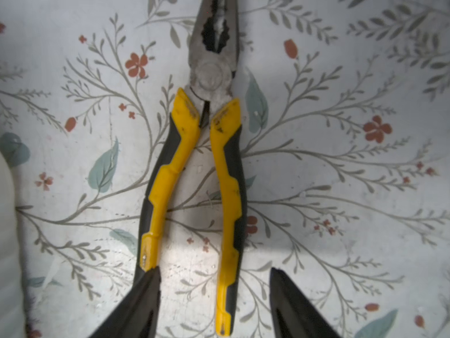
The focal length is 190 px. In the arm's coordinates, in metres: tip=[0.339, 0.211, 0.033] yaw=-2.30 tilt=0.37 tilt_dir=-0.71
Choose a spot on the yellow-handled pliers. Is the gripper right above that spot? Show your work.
Yellow-handled pliers: at (205, 97)
Spot straight below the gripper: (218, 269)
Offset right in the image ≈ -0.007 m
Offset up in the image ≈ 0.083 m
Image right, in the arm's axes = (cos(yaw), sin(yaw)) = (cos(-2.30), sin(-2.30)) = (-0.666, -0.746)
Image up, in the arm's axes = (-sin(yaw), cos(yaw)) = (0.746, -0.666)
Move = offset right * image right + offset up * image up = -0.007 * (-0.666, -0.746) + 0.083 * (0.746, -0.666) = (0.067, -0.050) m
Goal = tip + move = (0.339, 0.211) + (0.067, -0.050) = (0.406, 0.161) m
Length of the move = sqrt(0.067^2 + (-0.050)^2) = 0.084 m
Lined up (within 0.02 m)? 0.084 >= 0.02, so no
